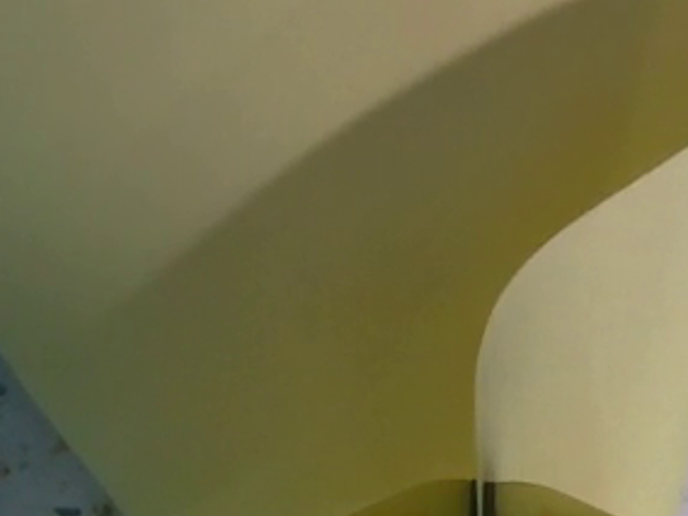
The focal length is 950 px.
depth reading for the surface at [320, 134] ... 4.2in
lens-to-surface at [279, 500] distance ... 4.3in
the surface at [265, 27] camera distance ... 4.1in
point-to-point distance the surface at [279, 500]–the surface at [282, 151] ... 1.5in
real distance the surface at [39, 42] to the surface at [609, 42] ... 2.5in
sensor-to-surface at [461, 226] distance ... 4.2in
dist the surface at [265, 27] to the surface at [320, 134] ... 0.5in
